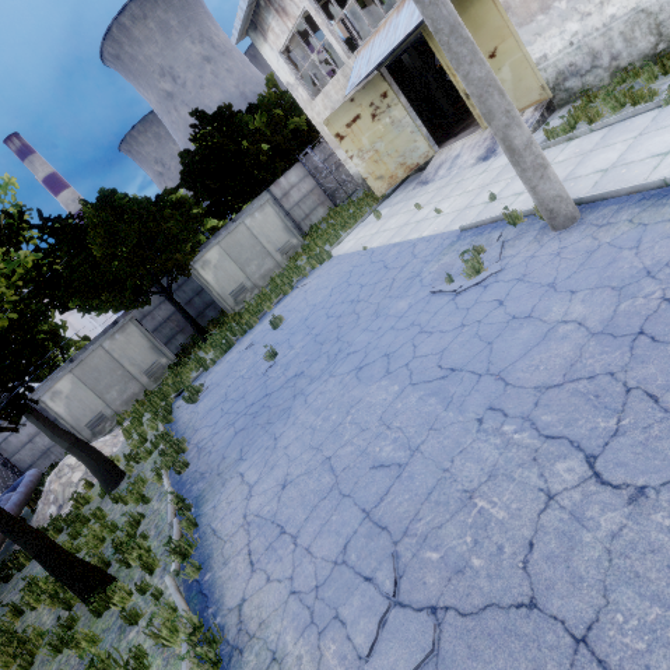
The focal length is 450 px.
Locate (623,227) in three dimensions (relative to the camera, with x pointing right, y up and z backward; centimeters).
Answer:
(412, 156, -657)

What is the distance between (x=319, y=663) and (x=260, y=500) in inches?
125

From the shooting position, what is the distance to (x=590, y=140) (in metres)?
9.76

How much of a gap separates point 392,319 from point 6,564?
587 inches

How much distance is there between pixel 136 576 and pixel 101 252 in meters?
13.4

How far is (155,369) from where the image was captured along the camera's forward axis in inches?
839

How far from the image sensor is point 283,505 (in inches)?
268

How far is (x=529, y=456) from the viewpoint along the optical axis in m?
4.63

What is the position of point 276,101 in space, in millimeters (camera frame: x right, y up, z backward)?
(-3956, 15529, -28877)

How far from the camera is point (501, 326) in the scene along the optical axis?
21.8 feet

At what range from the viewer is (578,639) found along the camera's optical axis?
3.24m

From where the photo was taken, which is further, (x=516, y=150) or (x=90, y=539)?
(x=90, y=539)

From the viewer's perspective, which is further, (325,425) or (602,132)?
(602,132)

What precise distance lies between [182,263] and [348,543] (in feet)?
55.7

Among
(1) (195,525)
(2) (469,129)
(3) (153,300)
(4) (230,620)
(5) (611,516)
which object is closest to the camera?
(5) (611,516)

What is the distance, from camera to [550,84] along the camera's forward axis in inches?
502

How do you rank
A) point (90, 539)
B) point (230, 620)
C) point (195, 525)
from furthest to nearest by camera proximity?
point (90, 539), point (195, 525), point (230, 620)

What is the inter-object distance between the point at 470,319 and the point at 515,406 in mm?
2354

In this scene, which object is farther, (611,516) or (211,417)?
(211,417)

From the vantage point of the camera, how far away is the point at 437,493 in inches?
199

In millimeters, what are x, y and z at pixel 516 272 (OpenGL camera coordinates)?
(3004, 1063, -7562)

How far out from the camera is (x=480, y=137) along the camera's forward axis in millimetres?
15424

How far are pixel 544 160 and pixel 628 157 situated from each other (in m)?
2.08
